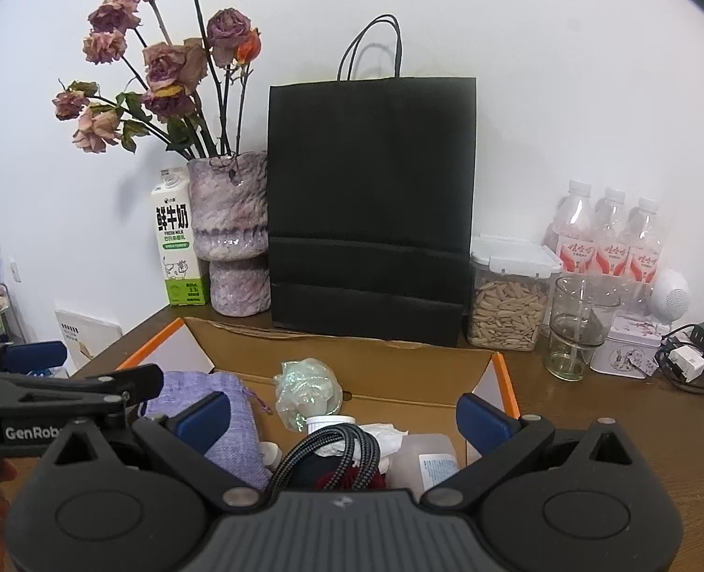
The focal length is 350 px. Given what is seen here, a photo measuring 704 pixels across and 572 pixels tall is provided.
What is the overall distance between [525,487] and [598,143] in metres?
0.523

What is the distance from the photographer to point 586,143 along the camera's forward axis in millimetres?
386

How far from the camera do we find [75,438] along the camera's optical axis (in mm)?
60

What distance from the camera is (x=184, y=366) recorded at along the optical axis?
332 mm

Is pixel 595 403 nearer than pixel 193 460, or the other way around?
pixel 193 460

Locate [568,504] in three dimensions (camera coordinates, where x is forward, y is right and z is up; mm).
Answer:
(44, 39, -38)

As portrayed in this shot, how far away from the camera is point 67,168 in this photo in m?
0.661

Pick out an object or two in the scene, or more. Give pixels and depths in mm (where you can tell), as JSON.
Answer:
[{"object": "tin", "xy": [629, 349], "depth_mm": 338}, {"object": "coiled braided cable", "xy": [339, 452]}, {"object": "lilac knitted pouch", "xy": [236, 419]}, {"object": "pale iridescent mesh ball", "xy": [306, 387]}, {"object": "small white-capped bottle", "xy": [330, 425]}, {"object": "open cardboard box", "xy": [391, 364], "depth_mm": 318}]

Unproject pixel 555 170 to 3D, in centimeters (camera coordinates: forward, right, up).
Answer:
(41.7, 29.2, 17.2)

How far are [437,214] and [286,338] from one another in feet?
0.696

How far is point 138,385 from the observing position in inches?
5.58

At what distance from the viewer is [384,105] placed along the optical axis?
0.356 meters

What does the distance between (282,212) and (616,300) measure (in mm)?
469

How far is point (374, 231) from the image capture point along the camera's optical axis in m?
0.413

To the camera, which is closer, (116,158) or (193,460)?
(193,460)

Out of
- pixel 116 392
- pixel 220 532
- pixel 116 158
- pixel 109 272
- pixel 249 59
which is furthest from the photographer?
pixel 109 272

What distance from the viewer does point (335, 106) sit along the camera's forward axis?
0.374 m

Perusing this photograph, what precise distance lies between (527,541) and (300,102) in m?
0.444
